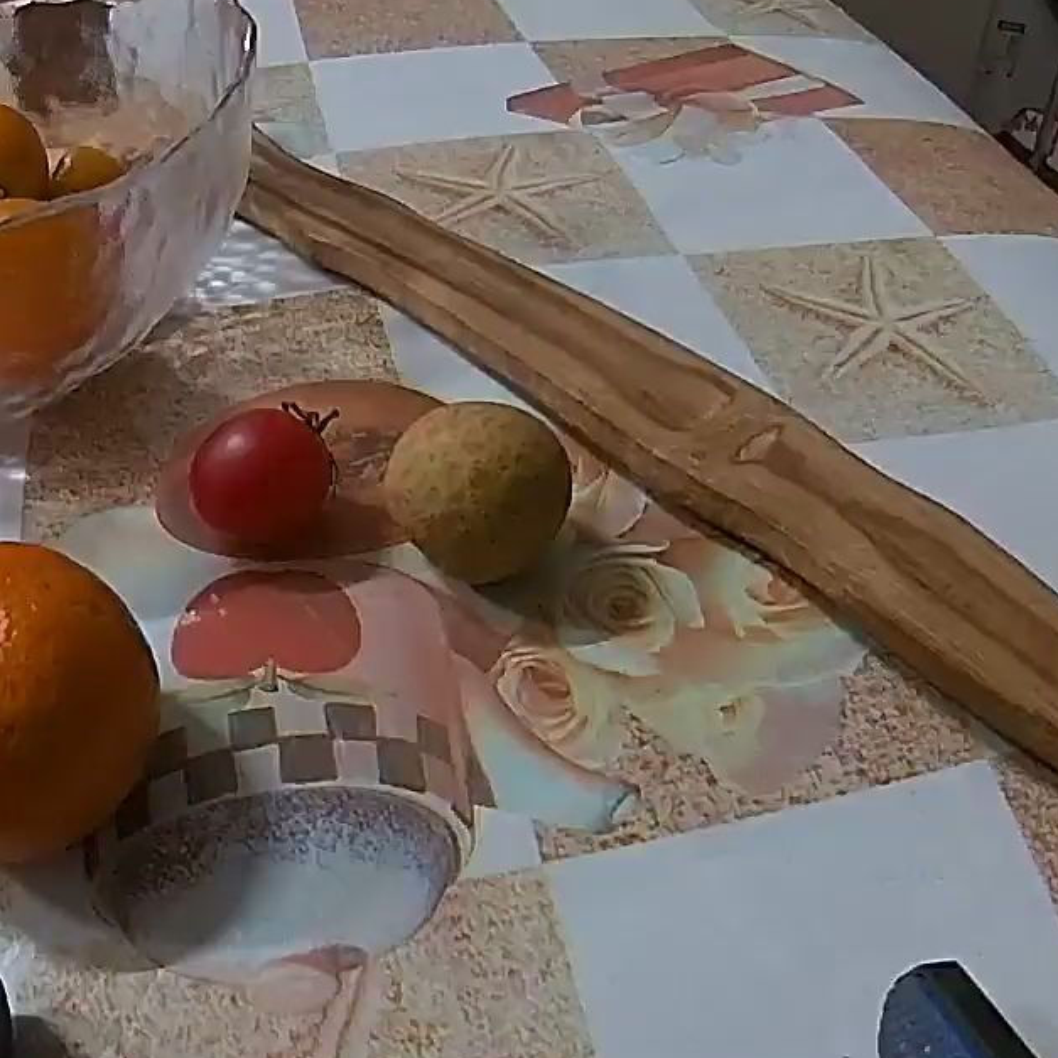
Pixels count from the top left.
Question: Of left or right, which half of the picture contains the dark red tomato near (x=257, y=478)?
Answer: left

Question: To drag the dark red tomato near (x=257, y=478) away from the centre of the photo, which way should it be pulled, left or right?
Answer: left

